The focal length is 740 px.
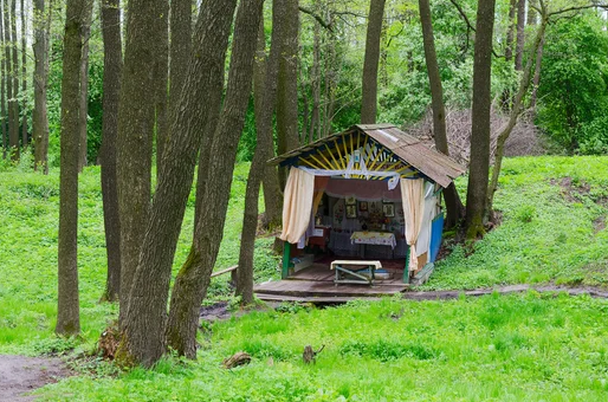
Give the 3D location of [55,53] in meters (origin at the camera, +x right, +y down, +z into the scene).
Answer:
(-11.76, -6.95, 35.14)

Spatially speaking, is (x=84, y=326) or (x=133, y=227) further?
(x=84, y=326)

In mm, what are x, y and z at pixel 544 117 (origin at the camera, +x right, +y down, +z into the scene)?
(11450, -3966, 35243)

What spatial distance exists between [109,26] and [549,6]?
2310 cm

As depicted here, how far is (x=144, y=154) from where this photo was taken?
9.15 meters

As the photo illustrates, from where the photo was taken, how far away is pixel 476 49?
18663 mm

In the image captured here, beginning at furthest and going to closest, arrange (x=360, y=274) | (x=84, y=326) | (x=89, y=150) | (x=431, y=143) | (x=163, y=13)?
(x=89, y=150) > (x=431, y=143) > (x=360, y=274) > (x=84, y=326) > (x=163, y=13)

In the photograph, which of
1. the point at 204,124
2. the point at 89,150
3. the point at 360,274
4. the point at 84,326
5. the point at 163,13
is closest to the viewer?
the point at 204,124

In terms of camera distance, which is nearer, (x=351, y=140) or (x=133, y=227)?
(x=133, y=227)

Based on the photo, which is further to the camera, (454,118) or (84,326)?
(454,118)

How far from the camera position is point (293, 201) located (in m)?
17.7

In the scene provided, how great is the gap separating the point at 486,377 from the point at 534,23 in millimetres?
38420

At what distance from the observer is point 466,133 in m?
28.0

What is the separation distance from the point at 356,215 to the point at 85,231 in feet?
27.3

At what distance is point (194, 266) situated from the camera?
29.7 ft

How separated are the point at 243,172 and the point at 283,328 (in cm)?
1933

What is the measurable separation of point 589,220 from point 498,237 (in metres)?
2.77

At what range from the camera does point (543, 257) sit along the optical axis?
1653cm

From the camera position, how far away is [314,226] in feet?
65.3

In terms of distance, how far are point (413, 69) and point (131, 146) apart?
27.1 m

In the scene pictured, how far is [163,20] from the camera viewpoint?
9467 millimetres

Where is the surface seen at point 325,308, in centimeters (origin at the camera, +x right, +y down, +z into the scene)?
(44, 217, 1501)

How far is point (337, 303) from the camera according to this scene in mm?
15471
